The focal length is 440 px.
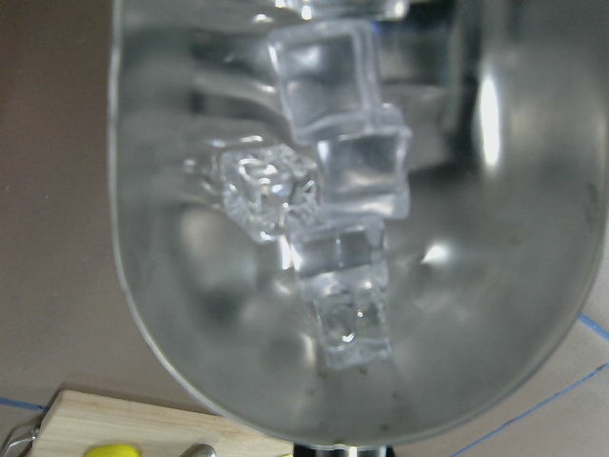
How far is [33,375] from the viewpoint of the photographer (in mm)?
401

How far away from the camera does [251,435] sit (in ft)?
1.69

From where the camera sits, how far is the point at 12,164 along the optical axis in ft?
0.89

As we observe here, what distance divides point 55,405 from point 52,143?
281 millimetres

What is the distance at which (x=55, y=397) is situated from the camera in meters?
0.43

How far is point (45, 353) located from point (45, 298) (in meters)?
0.07

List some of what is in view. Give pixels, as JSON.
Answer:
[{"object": "scoop", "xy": [477, 286]}]

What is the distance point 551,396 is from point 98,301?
0.63 m

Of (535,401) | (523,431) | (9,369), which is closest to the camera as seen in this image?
(9,369)

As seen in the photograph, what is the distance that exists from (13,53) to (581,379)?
74.3cm

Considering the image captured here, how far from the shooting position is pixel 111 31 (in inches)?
9.17

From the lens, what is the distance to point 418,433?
0.613 ft

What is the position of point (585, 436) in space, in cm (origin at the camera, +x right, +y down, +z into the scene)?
(50.0, 37.4, 78.1)

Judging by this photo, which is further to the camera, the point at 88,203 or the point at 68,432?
the point at 68,432

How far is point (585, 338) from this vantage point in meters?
0.55

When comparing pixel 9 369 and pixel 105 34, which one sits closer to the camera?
pixel 105 34

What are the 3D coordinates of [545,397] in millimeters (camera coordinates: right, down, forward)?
(351, 249, 642)

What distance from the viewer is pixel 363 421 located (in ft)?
0.62
